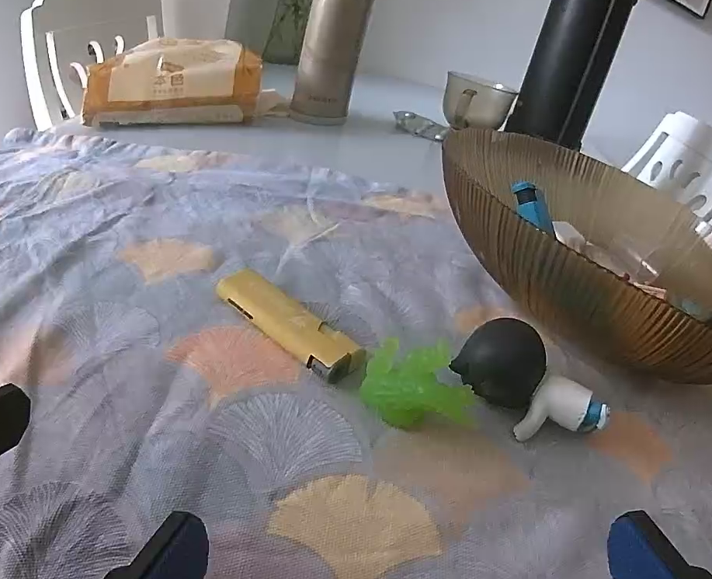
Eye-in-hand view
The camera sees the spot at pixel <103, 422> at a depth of 0.160 m.
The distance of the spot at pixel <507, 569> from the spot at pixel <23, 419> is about 0.163 m.
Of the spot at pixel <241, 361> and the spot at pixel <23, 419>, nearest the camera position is the spot at pixel <23, 419>.
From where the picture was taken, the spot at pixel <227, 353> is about 0.203 m away.
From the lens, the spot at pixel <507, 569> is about 0.136 m away.
